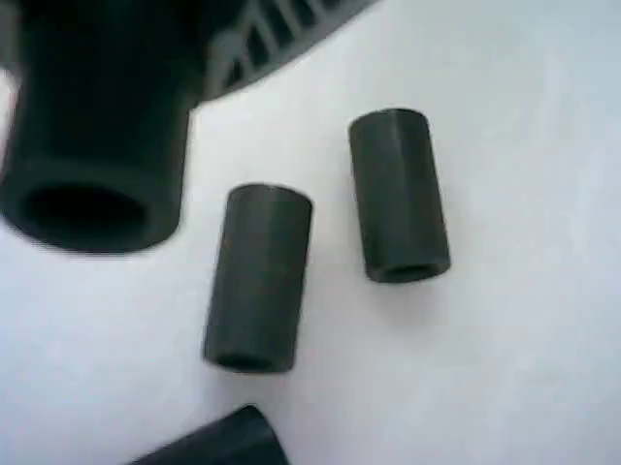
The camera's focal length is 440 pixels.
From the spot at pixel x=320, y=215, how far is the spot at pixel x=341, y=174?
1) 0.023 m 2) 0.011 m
1
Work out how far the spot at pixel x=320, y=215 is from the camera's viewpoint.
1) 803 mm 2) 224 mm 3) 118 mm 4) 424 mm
2
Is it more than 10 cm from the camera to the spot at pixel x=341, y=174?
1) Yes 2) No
1
